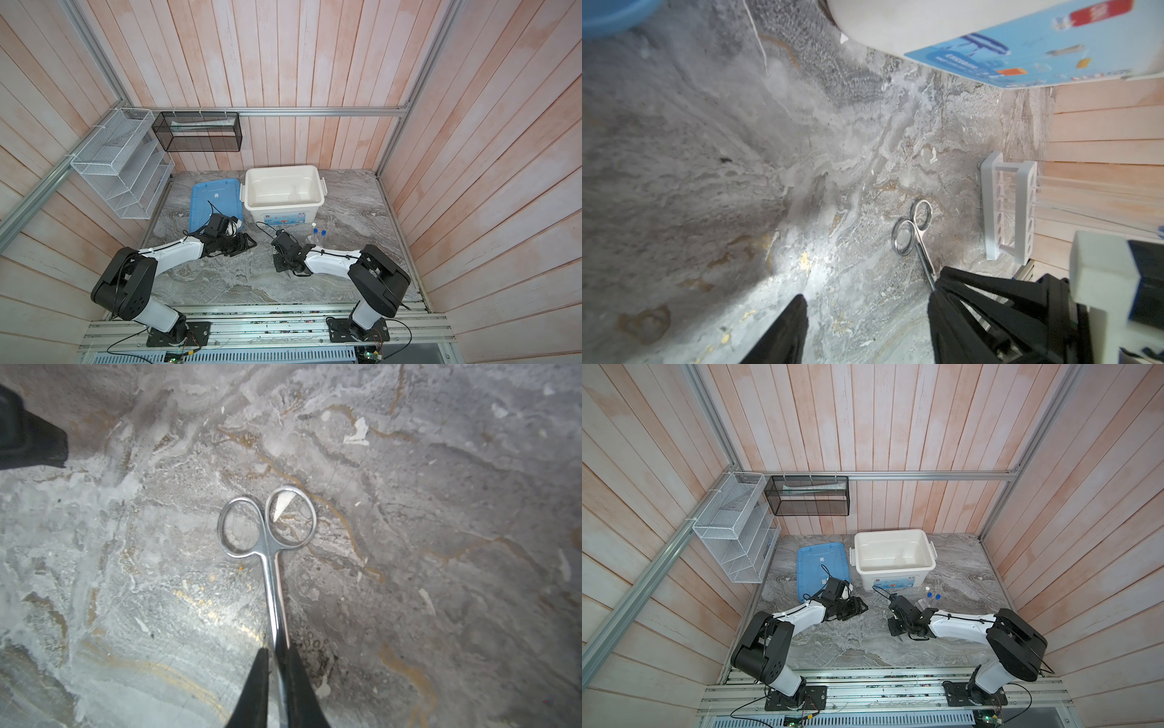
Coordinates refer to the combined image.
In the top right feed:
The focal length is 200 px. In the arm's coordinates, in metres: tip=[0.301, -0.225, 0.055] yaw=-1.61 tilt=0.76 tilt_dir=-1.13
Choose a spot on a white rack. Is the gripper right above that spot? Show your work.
White rack: at (992, 205)
Spot straight below the gripper: (820, 267)
Error right in the picture ≈ 0.251 m
Error up in the picture ≈ 0.002 m
Picture right, in the arm's axes = (cos(yaw), sin(yaw)) = (cos(-1.61), sin(-1.61)) = (-0.039, -0.999)
Picture up, in the arm's axes = (-sin(yaw), cos(yaw)) = (0.999, -0.039)
Move = error right × picture right + error up × picture up = 0.251 × (-0.039, -0.999) + 0.002 × (0.999, -0.039) = (-0.008, -0.251) m
Goal = tip + move = (0.301, -0.225) + (-0.008, -0.251) = (0.293, -0.476) m
Length of the move = √((-0.008)² + (-0.251)²) = 0.251 m
Lined up (within 0.02 m)? 0.251 ≥ 0.02, so no
